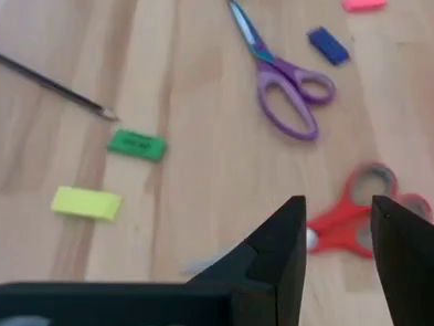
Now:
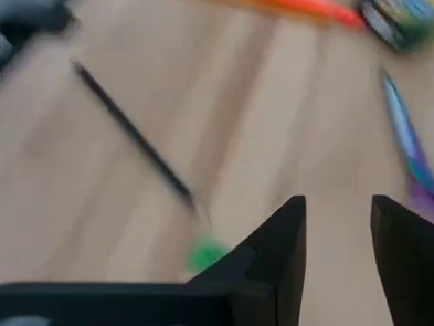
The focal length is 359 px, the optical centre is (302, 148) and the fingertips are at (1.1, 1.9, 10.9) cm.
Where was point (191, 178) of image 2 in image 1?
[99, 98]
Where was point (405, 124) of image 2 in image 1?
[247, 26]
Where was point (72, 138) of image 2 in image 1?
out of view
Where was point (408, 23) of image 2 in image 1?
out of view
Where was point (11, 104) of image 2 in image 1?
out of view
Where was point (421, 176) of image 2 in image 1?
[263, 56]
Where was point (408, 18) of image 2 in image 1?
out of view
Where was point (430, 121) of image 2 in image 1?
[266, 21]
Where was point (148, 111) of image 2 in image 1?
[53, 65]
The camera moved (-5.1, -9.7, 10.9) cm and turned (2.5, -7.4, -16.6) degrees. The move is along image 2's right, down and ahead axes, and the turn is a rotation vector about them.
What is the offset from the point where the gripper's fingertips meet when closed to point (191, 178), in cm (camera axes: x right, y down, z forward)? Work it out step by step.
In image 1: (99, 98)
Lens distortion: small
Without the rotation = (99, 98) rotated by (-2.5, 7.4, 16.6) degrees = (176, 70)
Disparity in y = 70 − 178 = -108 px
Pixels from centre = 70 − 148 = -78 px
Depth = (focal length × move down − pixels from centre × move ahead) / disparity = (359 × (-9.7) − (-78) × 10.9) / (-108) = (-3482.3 − (-850.2)) / (-108) = -2632.1 / (-108) = 24.4 cm
Right of the camera = (x − centre x) × depth / focal length = (191 − 302) × 24.4 / 359 = -7.5 cm
Down from the camera = (y − centre y) × depth / focal length = (178 − 148) × 24.4 / 359 = 2.0 cm
Offset = (right, down, depth) − fingertips = (-7.5, 2.0, 24.4) − (1.1, 1.9, 10.9) = (-8.6, 0.1, 13.5) cm
Between the fingers? no
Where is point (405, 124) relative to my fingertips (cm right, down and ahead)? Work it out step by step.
In image 1: (247, 26)
Lens distortion: small
Without the rotation = (247, 26) rotated by (-2.5, 7.4, 16.6) degrees = (328, 40)
Disparity in y = 40 − 124 = -84 px
Pixels from centre = 40 − 148 = -108 px
Depth = (focal length × move down − pixels from centre × move ahead) / disparity = (359 × (-9.7) − (-108) × 10.9) / (-84) = (-3482.3 − (-1177.2)) / (-84) = -2305.1 / (-84) = 27.4 cm
Right of the camera = (x − centre x) × depth / focal length = (405 − 302) × 27.4 / 359 = 7.9 cm
Down from the camera = (y − centre y) × depth / focal length = (124 − 148) × 27.4 / 359 = -1.8 cm
Offset = (right, down, depth) − fingertips = (7.9, -1.8, 27.4) − (1.1, 1.9, 10.9) = (6.8, -3.7, 16.5) cm
Between the fingers? no
